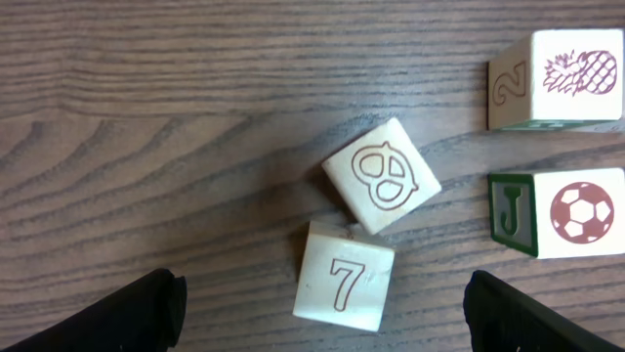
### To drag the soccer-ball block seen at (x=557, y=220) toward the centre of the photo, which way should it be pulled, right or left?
Left

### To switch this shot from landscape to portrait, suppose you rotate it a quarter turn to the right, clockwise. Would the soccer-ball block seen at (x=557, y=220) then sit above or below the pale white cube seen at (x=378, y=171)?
Below

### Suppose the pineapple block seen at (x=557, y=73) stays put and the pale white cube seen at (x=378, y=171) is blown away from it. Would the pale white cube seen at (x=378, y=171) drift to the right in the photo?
No

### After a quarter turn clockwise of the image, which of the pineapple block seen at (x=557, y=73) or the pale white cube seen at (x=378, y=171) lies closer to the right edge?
The pineapple block

